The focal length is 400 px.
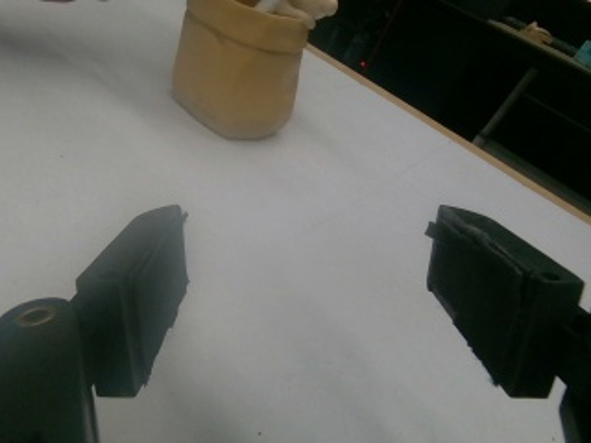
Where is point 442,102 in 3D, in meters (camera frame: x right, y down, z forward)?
(0.574, -0.467, 1.600)

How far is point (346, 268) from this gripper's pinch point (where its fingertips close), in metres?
0.095

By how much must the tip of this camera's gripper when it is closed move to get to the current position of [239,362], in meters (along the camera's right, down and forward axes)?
(-0.024, 0.042, 0.029)

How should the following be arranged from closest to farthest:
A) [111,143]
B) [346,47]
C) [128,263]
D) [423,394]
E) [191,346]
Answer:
[128,263] < [191,346] < [423,394] < [111,143] < [346,47]

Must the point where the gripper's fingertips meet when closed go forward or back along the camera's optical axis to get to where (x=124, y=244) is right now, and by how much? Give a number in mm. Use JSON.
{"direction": "back", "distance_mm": 33}

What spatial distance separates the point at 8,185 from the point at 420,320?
0.193 m

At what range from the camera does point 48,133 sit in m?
0.195

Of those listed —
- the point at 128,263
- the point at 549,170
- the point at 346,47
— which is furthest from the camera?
the point at 346,47

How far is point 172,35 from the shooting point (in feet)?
1.174

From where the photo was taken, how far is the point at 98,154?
197 millimetres

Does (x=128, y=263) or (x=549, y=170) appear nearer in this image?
(x=128, y=263)

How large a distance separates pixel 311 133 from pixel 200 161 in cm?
11.1

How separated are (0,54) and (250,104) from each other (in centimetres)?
15.4

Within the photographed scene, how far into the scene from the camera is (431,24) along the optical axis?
1571mm

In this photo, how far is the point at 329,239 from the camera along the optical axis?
0.711 ft

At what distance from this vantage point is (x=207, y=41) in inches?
9.01

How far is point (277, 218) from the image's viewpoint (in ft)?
0.697

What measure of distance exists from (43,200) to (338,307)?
135mm

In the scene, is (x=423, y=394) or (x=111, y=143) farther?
(x=111, y=143)

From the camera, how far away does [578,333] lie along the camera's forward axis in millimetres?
70

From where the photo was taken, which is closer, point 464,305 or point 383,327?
point 464,305

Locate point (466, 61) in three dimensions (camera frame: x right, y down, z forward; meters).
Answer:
(0.623, -0.585, 1.494)

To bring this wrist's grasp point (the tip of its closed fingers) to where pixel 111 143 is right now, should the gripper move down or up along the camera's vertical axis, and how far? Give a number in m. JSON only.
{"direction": "up", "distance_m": 0.050}

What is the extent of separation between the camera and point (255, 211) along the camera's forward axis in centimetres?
21.1

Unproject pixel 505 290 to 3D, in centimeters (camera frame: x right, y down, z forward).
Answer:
(4.0, 1.3, 7.8)

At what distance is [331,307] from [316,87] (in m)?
0.273

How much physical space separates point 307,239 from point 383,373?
0.076m
